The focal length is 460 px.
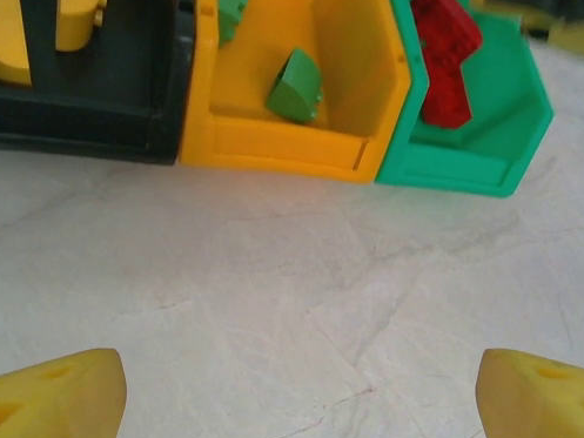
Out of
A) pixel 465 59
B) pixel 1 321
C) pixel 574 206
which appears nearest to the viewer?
pixel 1 321

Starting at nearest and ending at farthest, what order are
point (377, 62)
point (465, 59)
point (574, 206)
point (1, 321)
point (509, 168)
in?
point (1, 321) < point (377, 62) < point (509, 168) < point (465, 59) < point (574, 206)

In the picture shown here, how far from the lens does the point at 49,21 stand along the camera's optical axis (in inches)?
10.38

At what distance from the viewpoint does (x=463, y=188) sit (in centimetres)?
31.5

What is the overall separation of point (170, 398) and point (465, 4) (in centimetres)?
35.4

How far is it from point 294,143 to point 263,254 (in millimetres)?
67

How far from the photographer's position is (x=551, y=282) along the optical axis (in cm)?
36.4

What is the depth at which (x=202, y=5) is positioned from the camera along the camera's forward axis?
215mm

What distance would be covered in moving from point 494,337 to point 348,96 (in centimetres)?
19.5

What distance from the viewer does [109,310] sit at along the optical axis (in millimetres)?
230

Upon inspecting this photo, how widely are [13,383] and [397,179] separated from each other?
248 mm

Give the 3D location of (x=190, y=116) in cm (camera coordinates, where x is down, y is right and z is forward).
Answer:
(-5.0, -5.0, 22.6)

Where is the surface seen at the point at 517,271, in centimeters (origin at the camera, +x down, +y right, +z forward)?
(4.1, 17.4, 35.3)

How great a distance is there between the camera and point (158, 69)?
25.1cm

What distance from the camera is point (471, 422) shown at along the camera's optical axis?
0.955 feet

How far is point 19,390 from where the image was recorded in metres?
0.073

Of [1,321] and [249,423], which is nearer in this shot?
[1,321]

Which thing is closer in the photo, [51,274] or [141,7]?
[51,274]

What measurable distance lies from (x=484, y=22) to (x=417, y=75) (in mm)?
141

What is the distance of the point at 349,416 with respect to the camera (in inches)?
10.26

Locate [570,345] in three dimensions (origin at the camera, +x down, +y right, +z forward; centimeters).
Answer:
(9.6, 21.1, 34.8)

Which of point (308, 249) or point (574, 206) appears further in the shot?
point (574, 206)

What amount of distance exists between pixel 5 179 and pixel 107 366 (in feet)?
0.613
